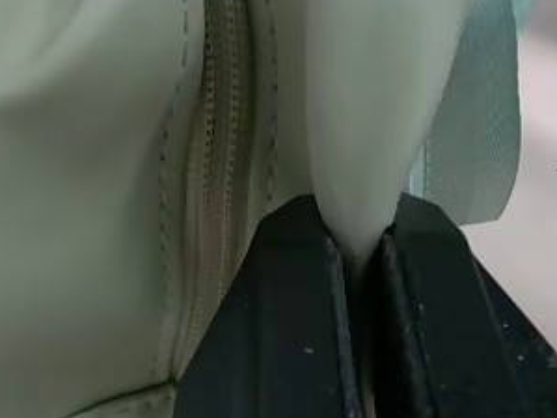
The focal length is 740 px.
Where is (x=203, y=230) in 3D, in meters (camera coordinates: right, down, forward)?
(-0.010, 0.003, 0.103)

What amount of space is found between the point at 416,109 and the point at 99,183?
4.3 centimetres

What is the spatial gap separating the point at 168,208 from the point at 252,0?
0.101ft

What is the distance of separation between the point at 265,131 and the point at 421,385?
0.043m

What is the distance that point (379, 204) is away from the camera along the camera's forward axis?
78mm

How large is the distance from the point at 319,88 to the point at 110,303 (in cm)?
4.5

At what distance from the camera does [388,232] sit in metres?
0.077

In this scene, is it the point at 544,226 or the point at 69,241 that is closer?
the point at 69,241

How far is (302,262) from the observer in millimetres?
72

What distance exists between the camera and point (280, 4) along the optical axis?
3.37 inches

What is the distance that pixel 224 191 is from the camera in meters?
0.100

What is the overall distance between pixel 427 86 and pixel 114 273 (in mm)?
50

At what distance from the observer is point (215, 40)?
91mm

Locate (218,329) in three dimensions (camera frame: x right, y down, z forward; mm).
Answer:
(-5, 11, 68)

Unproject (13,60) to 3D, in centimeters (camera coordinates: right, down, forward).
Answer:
(-3.3, -1.9, 9.1)

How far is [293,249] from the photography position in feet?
0.244

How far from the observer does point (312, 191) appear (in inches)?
3.42

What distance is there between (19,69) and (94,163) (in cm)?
1.5

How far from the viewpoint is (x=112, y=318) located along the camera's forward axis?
104 mm

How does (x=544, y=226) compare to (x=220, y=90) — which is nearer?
(x=220, y=90)
